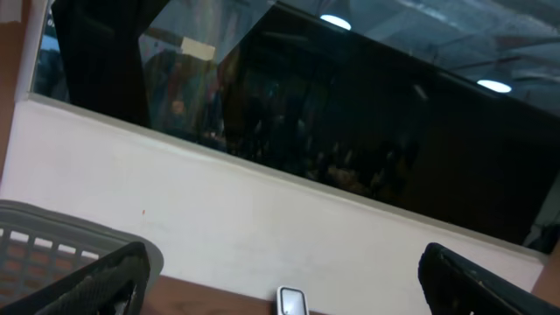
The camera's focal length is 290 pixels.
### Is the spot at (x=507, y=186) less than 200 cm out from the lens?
Yes

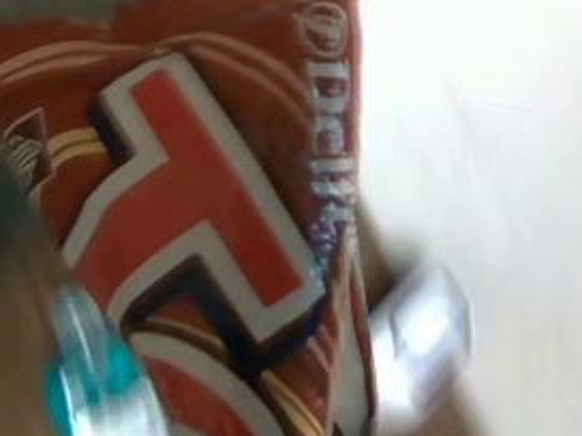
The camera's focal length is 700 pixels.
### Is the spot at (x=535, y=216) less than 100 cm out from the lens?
Yes

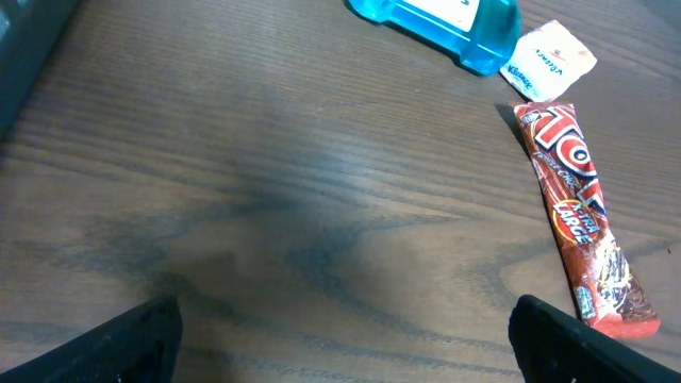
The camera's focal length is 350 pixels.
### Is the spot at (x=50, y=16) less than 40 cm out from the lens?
Yes

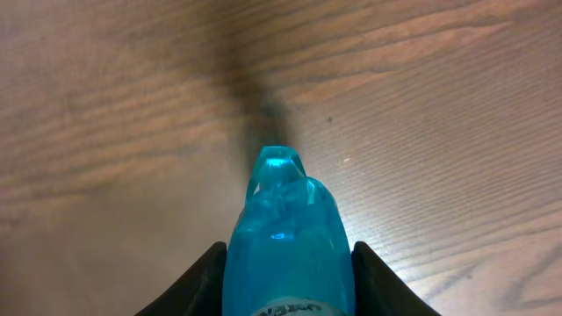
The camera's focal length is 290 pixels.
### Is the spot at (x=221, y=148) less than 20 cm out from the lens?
No

